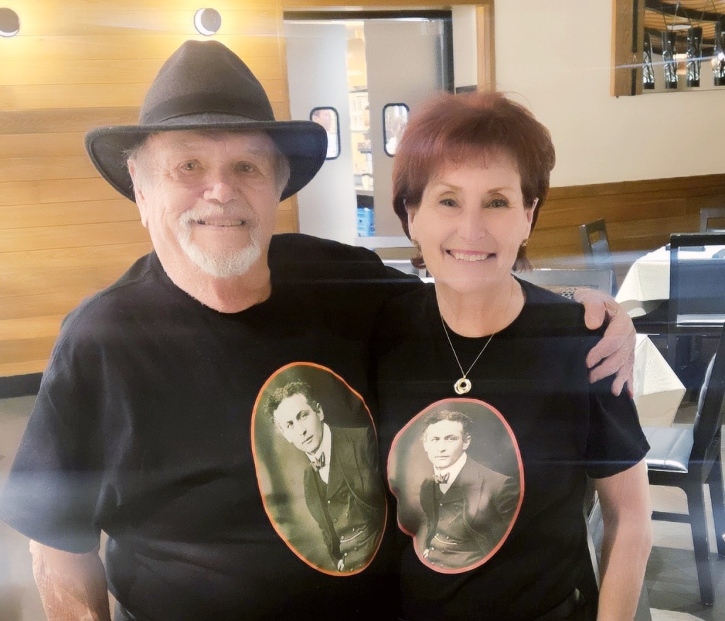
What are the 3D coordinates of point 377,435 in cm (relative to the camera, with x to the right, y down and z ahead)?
(2, 17, 84)

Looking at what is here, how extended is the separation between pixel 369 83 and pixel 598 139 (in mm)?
372

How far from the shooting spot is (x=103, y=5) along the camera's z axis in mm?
965

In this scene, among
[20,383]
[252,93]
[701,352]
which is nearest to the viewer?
[252,93]

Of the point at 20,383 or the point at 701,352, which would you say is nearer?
the point at 20,383

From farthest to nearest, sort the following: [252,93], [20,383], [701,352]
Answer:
[701,352] → [20,383] → [252,93]

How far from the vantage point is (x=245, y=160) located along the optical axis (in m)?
0.76

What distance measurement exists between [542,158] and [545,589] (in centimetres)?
54

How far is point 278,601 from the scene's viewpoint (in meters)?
0.82

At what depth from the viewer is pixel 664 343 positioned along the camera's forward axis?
86.1 inches

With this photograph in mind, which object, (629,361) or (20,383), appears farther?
(20,383)

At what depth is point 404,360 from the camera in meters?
0.83

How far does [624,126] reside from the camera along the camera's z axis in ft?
3.35

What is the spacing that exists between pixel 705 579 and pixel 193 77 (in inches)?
63.3

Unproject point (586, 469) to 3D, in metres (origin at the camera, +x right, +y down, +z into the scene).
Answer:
(0.29, 0.20, 0.81)

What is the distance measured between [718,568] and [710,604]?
168 mm

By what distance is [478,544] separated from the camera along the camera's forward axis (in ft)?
2.62

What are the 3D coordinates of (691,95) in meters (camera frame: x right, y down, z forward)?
(0.55, -0.36, 1.07)

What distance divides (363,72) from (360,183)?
17 centimetres

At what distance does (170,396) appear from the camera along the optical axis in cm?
78

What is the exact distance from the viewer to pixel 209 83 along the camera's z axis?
76 centimetres

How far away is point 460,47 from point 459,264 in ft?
1.27

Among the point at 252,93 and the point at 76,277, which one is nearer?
the point at 252,93
